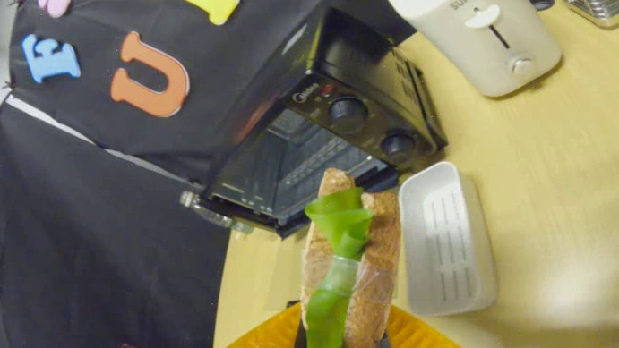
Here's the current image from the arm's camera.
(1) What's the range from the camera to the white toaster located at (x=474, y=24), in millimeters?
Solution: It's roughly 198 millimeters from the lens.
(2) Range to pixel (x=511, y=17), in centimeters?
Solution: Pixel (x=511, y=17) sits about 18 centimeters away.
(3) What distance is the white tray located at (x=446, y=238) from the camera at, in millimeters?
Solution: 241 millimeters or so.
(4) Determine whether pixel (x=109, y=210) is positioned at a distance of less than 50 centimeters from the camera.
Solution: No
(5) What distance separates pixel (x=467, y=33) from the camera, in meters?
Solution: Around 0.21 meters.
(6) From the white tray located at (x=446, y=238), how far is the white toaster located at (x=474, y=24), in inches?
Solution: About 9 inches.
